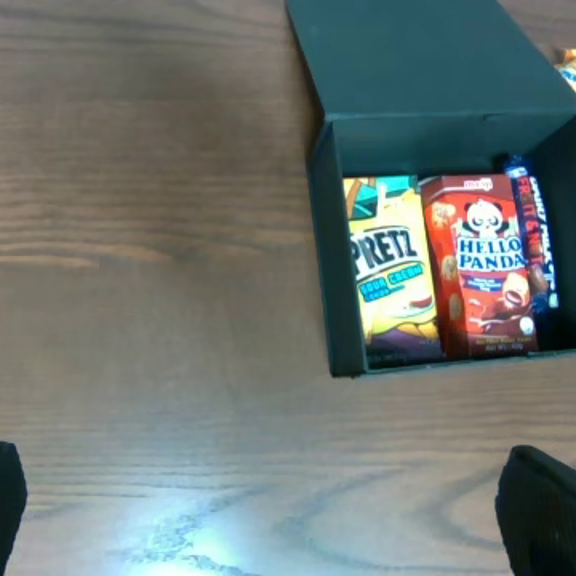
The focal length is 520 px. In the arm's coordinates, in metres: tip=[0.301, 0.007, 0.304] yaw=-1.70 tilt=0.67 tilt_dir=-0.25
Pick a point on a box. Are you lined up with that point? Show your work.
Box: pixel (442, 95)
Spot straight below the gripper: (214, 416)
Gap right in the picture ≈ 0.163 m
Gap up in the picture ≈ 0.238 m
Picture right, in the arm's axes = (cos(yaw), sin(yaw)) = (cos(-1.70), sin(-1.70)) = (-0.129, -0.992)
Picture up, in the arm's axes = (-sin(yaw), cos(yaw)) = (0.992, -0.129)
Move = gap right × picture right + gap up × picture up = 0.163 × (-0.129, -0.992) + 0.238 × (0.992, -0.129) = (0.215, -0.192) m
Target = tip + move = (0.301, 0.007) + (0.215, -0.192) = (0.516, -0.185) m
Distance to move = √(0.215² + (-0.192)²) = 0.288 m
Lined up (within 0.02 m)? 0.288 ≥ 0.02, so no
